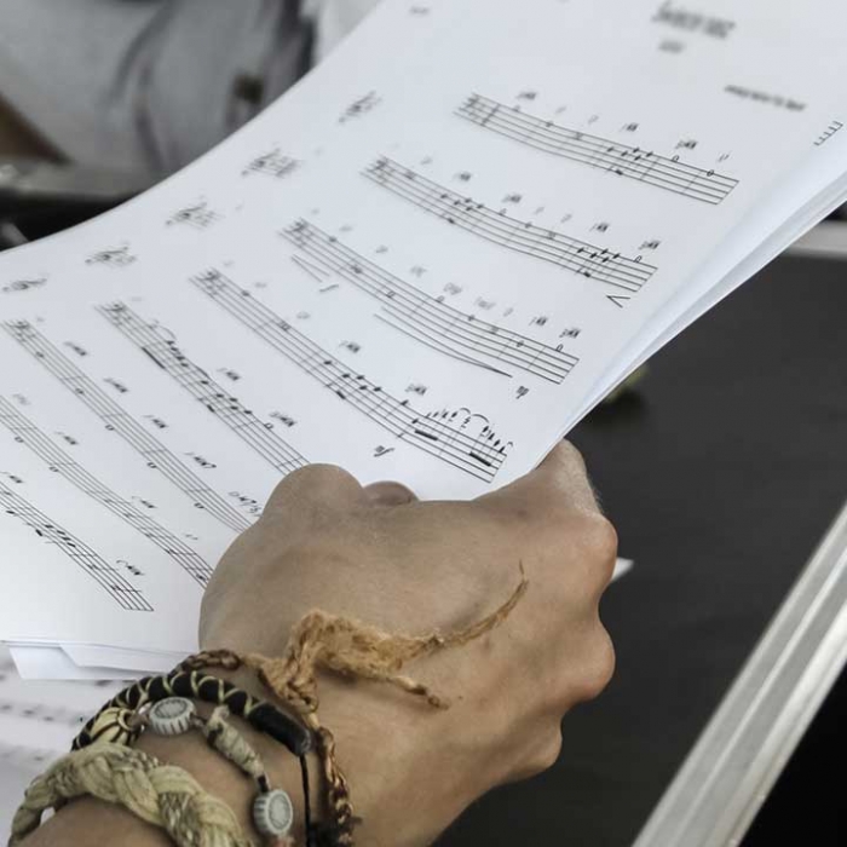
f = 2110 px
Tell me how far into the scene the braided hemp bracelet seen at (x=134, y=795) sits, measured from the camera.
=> 515 mm
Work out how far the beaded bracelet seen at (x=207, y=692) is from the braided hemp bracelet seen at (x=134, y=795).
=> 36 mm
